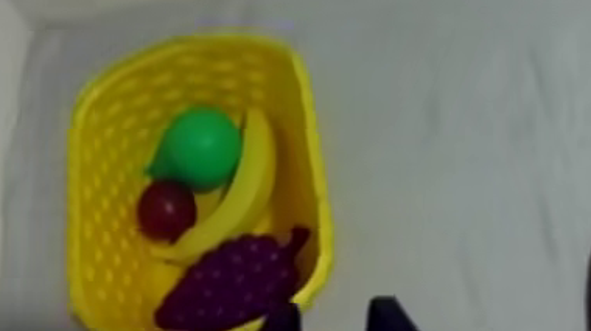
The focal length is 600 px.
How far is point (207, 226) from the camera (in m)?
0.468
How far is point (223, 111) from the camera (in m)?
0.508
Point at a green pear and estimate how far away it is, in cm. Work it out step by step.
Position in the image: (198, 146)
Edge pixels: (187, 184), (212, 107)
Size in the image = √((212 - 187)² + (184 - 107)²) = 81 px
Actual size ≈ 6.7 cm
Distance from the camera = focal length × actual size / size in the image = 600 × 6.7 / 81 = 49.6 cm
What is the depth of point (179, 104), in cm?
50.0
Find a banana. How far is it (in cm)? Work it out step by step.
Position in the image: (248, 181)
Edge pixels: (187, 263), (271, 138)
Size in the image = √((271 - 187)² + (263 - 138)²) = 151 px
Actual size ≈ 12.3 cm
Distance from the camera = focal length × actual size / size in the image = 600 × 12.3 / 151 = 48.9 cm
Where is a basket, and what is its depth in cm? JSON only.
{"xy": [108, 126], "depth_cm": 46.3}
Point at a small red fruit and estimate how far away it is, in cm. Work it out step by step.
Position in the image: (167, 210)
Edge pixels: (167, 181), (167, 241)
Size in the image = 241 - 181 = 60 px
Actual size ≈ 5.0 cm
Distance from the camera = focal length × actual size / size in the image = 600 × 5.0 / 60 = 50.0 cm
